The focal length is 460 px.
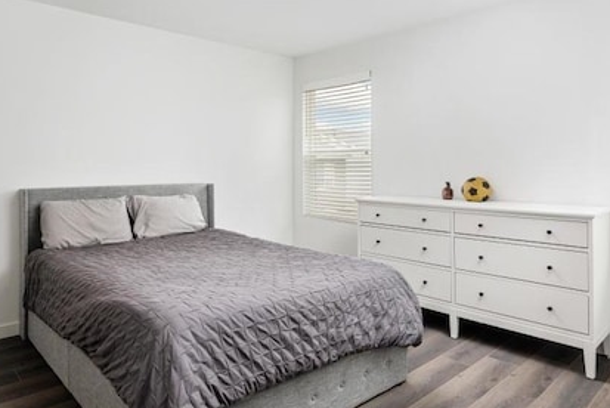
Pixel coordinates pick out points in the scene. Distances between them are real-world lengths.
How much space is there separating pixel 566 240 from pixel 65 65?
3.46 m

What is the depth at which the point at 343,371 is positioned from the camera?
2240mm

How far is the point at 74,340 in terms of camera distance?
2037 mm

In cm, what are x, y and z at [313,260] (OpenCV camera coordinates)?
(4, 31, 261)

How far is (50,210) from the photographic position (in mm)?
2893

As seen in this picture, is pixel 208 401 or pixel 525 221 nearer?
pixel 208 401

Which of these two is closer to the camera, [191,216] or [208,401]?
[208,401]

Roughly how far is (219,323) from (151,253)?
1.22m

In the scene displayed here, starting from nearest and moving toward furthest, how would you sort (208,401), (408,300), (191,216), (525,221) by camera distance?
(208,401) → (408,300) → (525,221) → (191,216)

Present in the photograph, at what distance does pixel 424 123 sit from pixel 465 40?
0.70 metres

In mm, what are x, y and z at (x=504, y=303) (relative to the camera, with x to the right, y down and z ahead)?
(1213, 605, 3123)

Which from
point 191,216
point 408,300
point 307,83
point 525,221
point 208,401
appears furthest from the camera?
point 307,83

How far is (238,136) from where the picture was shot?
14.4ft

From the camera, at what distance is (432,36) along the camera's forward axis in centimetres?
381

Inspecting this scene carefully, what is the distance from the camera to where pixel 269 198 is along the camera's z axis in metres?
4.74

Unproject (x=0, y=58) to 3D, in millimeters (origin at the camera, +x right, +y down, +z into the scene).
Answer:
(-2060, -984, 2780)

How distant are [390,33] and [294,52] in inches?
40.3

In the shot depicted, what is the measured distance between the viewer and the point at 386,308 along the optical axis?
2.39m

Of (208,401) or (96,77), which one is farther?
(96,77)

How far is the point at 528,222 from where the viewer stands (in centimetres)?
300

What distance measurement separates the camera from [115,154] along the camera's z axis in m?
3.45

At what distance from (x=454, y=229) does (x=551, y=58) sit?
51.6 inches

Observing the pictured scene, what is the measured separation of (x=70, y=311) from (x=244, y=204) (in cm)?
248
